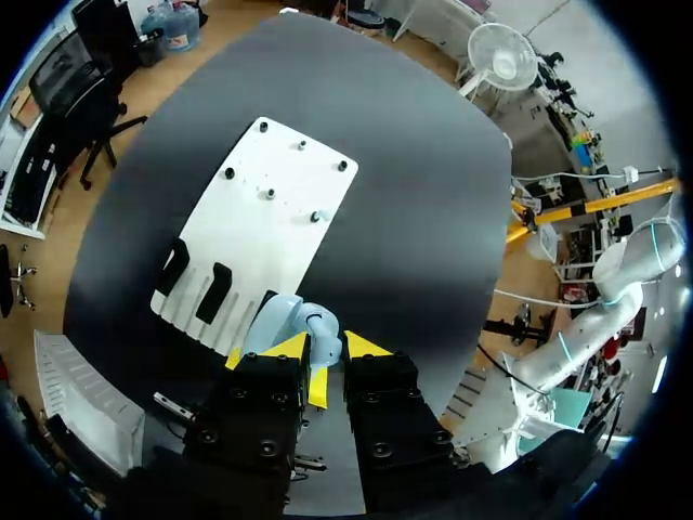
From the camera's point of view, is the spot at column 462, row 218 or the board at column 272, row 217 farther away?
the spot at column 462, row 218
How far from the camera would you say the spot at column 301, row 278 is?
approx. 26.5 centimetres
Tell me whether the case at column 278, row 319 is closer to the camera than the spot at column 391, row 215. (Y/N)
Y
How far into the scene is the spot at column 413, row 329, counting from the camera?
approx. 29.7 centimetres
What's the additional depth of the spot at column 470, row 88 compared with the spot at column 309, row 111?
approx. 37.7 centimetres
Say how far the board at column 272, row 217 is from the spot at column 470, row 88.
approx. 103.7 centimetres
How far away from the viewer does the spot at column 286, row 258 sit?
approx. 26.3 centimetres
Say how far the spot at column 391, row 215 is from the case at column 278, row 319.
approx. 24.3 centimetres
